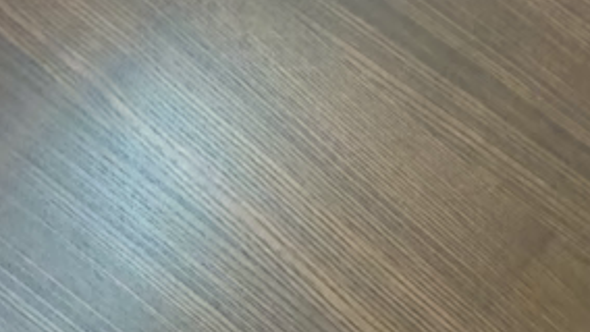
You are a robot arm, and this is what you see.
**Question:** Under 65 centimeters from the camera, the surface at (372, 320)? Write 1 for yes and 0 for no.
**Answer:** 1

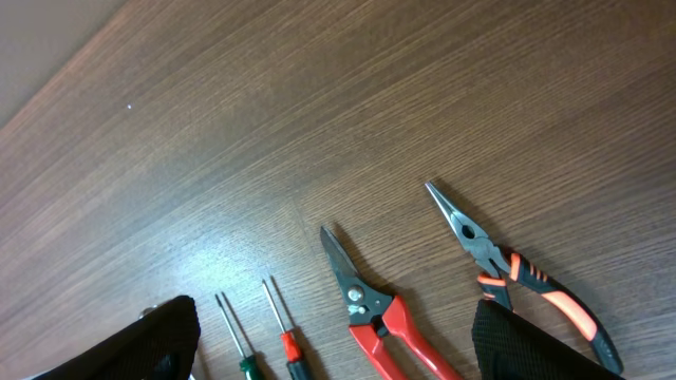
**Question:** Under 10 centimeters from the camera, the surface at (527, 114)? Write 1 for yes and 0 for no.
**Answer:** 0

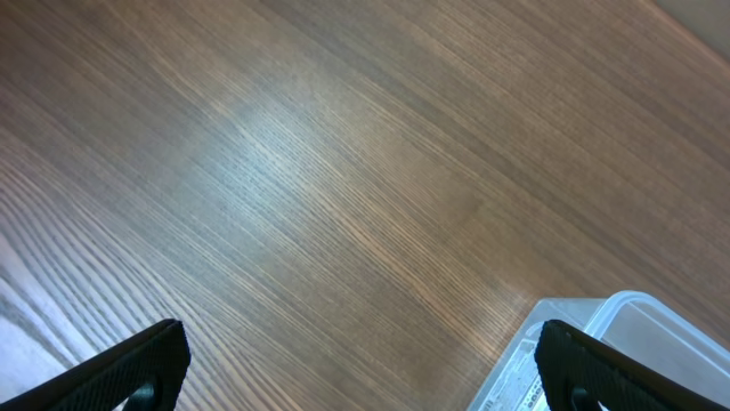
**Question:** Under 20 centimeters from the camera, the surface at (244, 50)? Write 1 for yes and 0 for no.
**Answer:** 0

